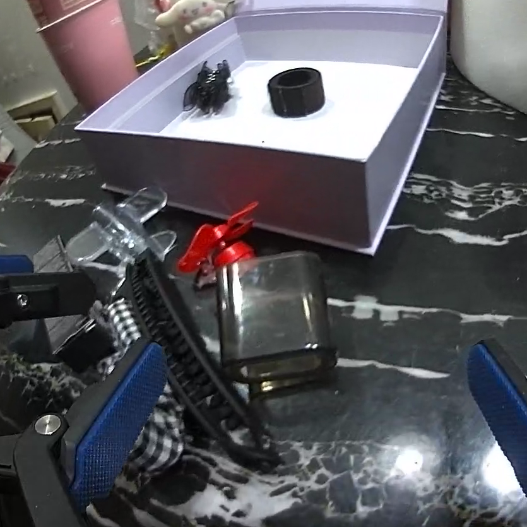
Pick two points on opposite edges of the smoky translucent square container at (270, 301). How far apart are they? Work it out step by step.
Physical size ≈ 4.2 cm
Edge pixels: (219, 331), (328, 313)
Size in pixels = sqrt((328 - 219)^2 + (331 - 313)^2) = 110 px
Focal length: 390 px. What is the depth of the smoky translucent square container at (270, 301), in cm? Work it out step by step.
Depth = focal length * physical size / size in pixels = 390 * 4.2 / 110 = 14.9 cm
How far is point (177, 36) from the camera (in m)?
0.385
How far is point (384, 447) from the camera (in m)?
0.132
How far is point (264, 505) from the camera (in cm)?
12.0
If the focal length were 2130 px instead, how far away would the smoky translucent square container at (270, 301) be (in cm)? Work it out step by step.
Depth = focal length * physical size / size in pixels = 2130 * 4.2 / 110 = 81.3 cm
